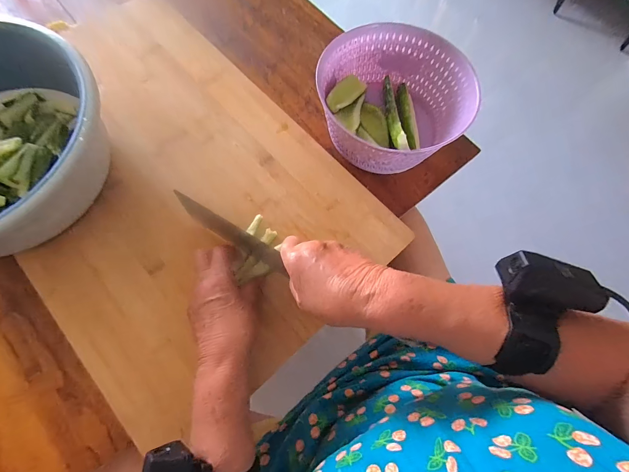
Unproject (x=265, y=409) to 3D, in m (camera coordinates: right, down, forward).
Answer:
(-0.148, 0.524, 0.915)

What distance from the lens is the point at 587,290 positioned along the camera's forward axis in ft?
0.759

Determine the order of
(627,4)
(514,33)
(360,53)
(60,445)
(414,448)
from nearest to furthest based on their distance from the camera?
(414,448) → (60,445) → (360,53) → (627,4) → (514,33)

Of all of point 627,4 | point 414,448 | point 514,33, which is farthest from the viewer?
point 514,33

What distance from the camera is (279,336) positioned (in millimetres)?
361

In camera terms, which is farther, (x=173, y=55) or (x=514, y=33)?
(x=514, y=33)

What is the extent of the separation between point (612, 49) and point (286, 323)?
1746mm

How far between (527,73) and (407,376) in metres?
1.873

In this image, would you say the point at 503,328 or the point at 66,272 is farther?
the point at 66,272

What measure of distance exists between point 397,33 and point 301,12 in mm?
232

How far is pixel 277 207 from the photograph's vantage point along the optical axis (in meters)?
0.413

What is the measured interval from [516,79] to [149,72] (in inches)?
75.57

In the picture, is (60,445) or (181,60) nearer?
(60,445)

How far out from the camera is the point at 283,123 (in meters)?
0.456

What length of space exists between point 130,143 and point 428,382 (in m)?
0.503

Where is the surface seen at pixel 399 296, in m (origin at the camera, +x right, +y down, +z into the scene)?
(0.068, 0.049, 0.242)

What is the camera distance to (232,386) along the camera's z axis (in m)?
0.276

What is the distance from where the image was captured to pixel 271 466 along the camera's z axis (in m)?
0.353

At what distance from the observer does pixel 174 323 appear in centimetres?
35.6

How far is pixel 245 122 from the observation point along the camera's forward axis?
45.3 centimetres

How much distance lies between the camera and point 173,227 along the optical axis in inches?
15.72

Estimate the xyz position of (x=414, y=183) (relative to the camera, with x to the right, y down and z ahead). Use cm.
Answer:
(15.1, -7.8, 45.5)

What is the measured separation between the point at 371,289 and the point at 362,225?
0.559 feet
